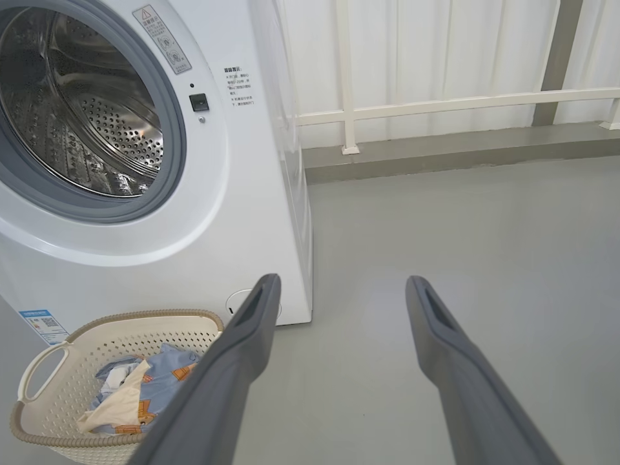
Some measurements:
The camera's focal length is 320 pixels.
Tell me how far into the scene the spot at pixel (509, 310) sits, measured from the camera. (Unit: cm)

62.5 cm.

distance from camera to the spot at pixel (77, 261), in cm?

56.4 cm.

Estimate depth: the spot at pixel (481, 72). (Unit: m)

1.161 m.

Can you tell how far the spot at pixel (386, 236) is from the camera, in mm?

909 mm.

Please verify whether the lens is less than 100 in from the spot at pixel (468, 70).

Yes.

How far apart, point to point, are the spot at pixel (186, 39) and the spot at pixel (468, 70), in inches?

44.9 in.

